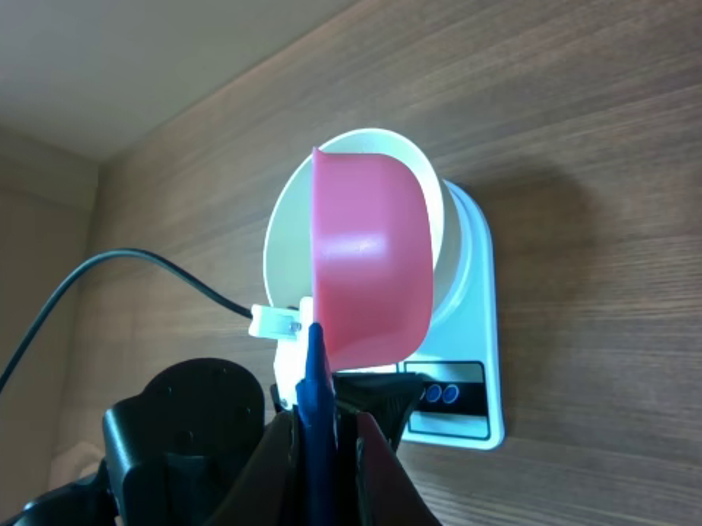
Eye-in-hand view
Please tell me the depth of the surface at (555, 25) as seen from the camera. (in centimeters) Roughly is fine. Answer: 39 cm.
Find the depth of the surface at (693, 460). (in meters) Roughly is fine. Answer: 0.28 m.
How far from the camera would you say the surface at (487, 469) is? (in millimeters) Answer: 349 mm.
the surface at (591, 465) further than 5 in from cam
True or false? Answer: True.
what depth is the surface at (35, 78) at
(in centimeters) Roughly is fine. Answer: 70 cm.
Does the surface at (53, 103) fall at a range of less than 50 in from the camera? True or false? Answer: True.
